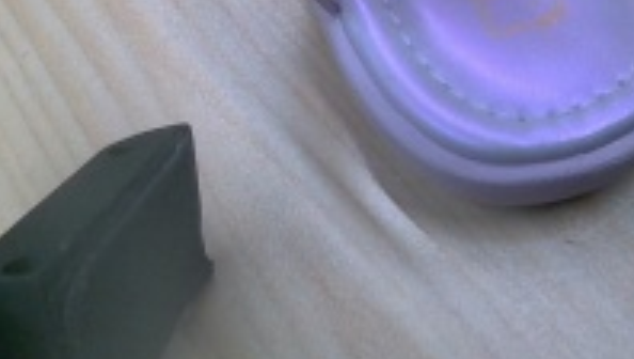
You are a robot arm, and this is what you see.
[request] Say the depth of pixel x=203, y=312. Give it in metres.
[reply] Approx. 0.105 metres
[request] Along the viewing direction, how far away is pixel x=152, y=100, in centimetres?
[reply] Approx. 12.0 centimetres
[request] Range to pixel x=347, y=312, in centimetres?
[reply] Approx. 10.1 centimetres
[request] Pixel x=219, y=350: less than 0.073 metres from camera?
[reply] No
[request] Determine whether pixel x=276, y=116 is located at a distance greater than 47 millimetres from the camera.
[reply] Yes
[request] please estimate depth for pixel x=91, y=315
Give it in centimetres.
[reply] Approx. 6.8 centimetres
